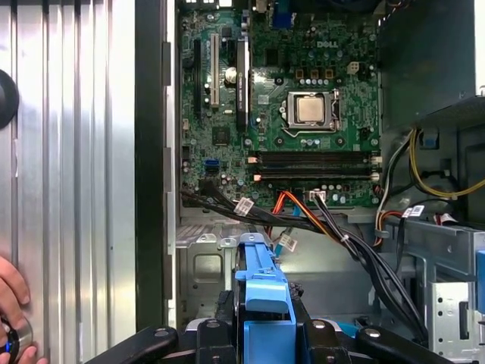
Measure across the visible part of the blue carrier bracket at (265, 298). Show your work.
Real span ≈ 1.8 cm
Edge pixels: (245, 300), (290, 296)
Apparent span = √((290 − 245)² + (300 − 296)²) = 45 px
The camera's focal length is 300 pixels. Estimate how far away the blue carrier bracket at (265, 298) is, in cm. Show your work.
Distance from the camera = focal length × real span / apparent span = 300 × 1.8 / 45 = 12.0 cm
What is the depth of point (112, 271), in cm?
37.9
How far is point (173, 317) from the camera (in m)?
0.214
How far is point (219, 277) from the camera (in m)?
0.380
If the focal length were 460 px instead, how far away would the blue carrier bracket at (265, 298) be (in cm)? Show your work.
Distance from the camera = focal length × real span / apparent span = 460 × 1.8 / 45 = 18.4 cm
